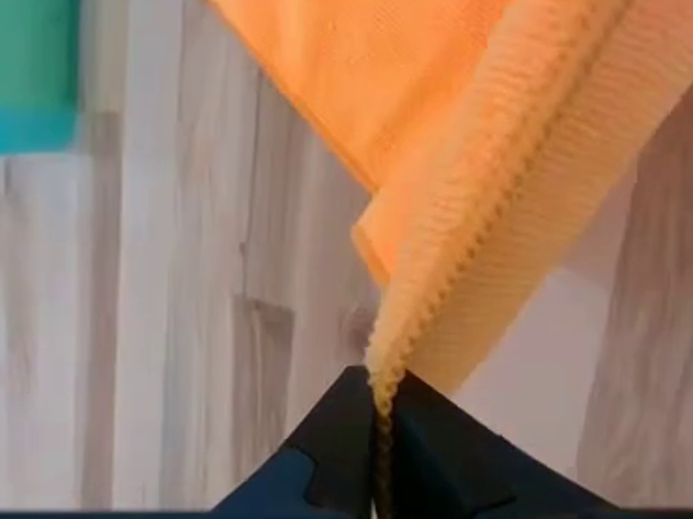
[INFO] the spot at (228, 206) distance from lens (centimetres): 29.7
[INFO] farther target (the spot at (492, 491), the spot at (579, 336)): spot at (579, 336)
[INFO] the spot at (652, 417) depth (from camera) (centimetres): 20.2
